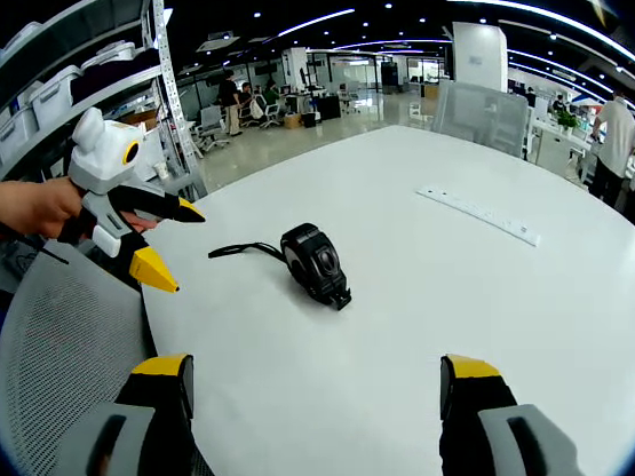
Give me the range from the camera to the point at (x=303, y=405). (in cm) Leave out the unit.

20.2

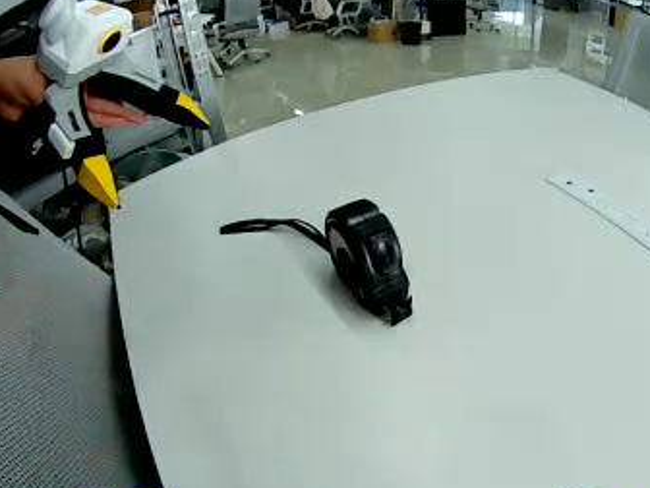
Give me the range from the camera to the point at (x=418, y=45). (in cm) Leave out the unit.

411.0

